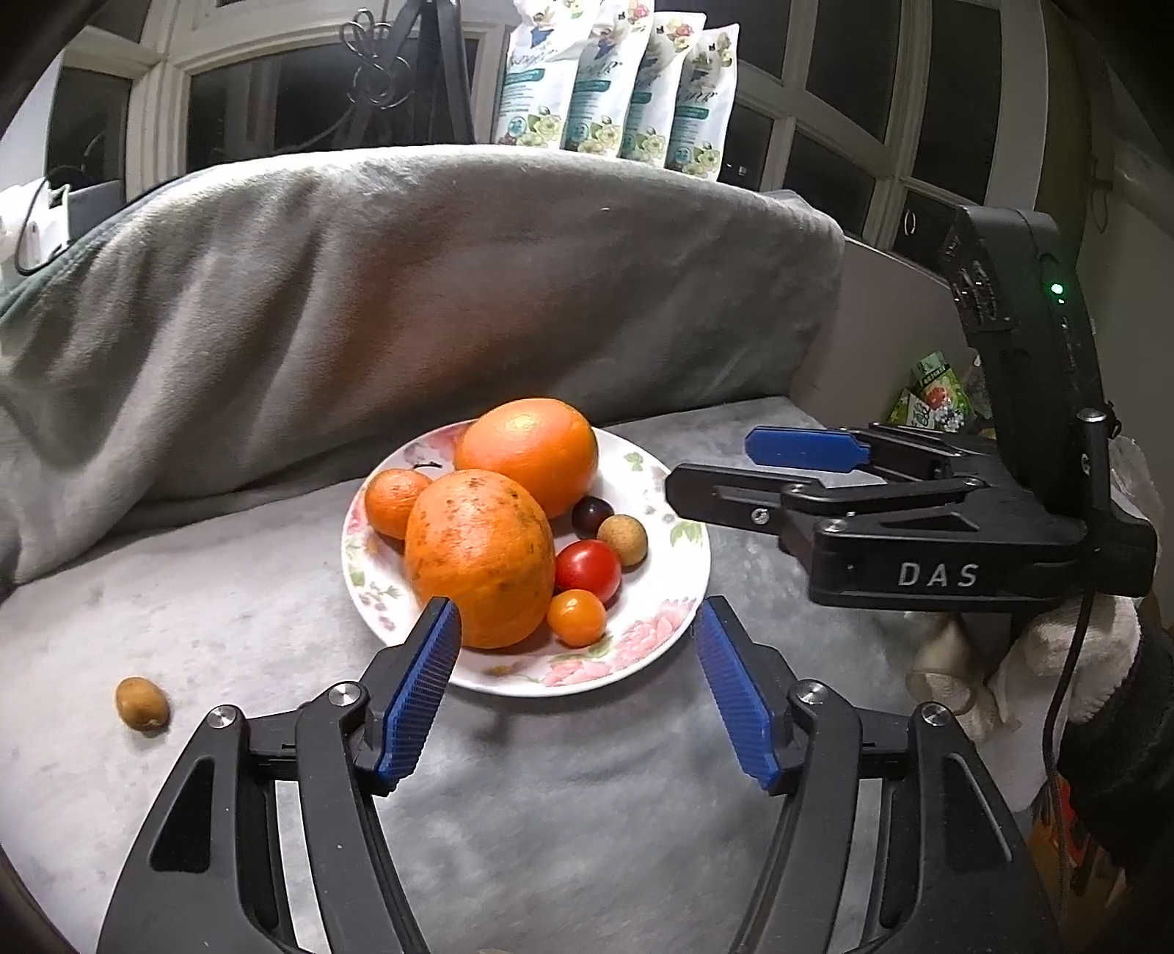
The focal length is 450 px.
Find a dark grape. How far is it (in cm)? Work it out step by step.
Location: (591, 514)
Opposite edges: (576, 534), (602, 499)
Size in the image = √((602 - 576)² + (534 - 499)²) = 44 px
True size ≈ 2.4 cm
Distance from the camera = focal length × true size / size in the image = 450 × 2.4 / 44 = 24.5 cm
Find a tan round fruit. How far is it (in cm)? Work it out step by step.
Location: (622, 540)
Opposite edges: (608, 517), (643, 559)
Size in the image = √((643 - 608)² + (559 - 517)²) = 55 px
True size ≈ 2.8 cm
Distance from the camera = focal length × true size / size in the image = 450 × 2.8 / 55 = 22.9 cm
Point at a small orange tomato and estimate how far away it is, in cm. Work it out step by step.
Location: (577, 618)
Opposite edges: (547, 619), (605, 619)
Size in the image = 605 - 547 = 58 px
True size ≈ 2.4 cm
Distance from the camera = focal length × true size / size in the image = 450 × 2.4 / 58 = 18.6 cm
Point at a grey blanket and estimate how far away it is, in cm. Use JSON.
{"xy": [367, 294], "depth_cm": 19.8}
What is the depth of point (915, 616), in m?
0.22
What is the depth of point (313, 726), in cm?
6.4
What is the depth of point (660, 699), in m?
0.18
